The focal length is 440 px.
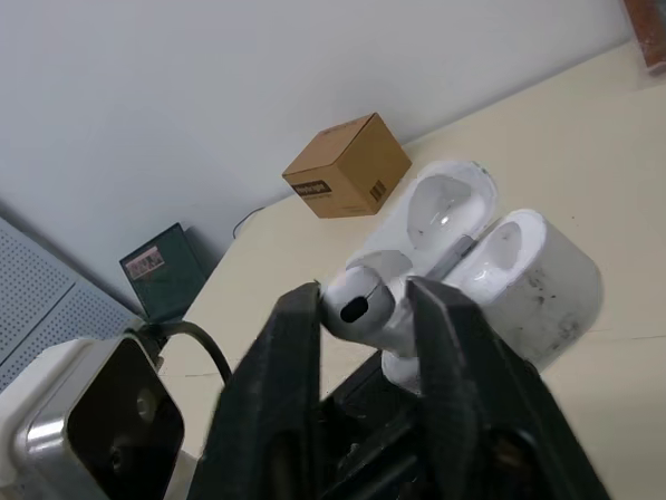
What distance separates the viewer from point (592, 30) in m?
0.527

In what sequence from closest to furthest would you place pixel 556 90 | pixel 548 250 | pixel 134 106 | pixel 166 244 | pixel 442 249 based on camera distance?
pixel 548 250
pixel 442 249
pixel 556 90
pixel 134 106
pixel 166 244

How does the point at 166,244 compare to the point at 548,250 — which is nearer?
the point at 548,250

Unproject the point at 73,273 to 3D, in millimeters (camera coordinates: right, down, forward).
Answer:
(-878, 81, 1453)

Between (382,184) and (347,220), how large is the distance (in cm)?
7.9

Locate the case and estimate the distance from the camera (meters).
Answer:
(529, 278), 0.086 meters

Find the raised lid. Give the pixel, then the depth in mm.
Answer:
[445,211], 114 mm

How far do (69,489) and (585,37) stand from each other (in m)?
0.655

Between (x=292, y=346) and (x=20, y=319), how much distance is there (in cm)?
159.7

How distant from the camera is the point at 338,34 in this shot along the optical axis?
62.9cm

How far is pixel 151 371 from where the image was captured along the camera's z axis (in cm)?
13.9

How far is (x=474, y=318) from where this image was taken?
76mm

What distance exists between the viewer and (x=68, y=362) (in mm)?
127

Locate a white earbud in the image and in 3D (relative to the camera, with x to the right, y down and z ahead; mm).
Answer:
(355, 308), at (5, 12, 93)

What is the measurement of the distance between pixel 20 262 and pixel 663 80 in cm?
162.7

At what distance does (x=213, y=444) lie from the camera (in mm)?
62

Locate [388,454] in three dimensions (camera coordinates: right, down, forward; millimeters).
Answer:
(13, 47, 99)

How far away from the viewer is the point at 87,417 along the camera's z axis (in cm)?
10.9

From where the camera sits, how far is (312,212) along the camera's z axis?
755mm

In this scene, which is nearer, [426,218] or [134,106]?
[426,218]
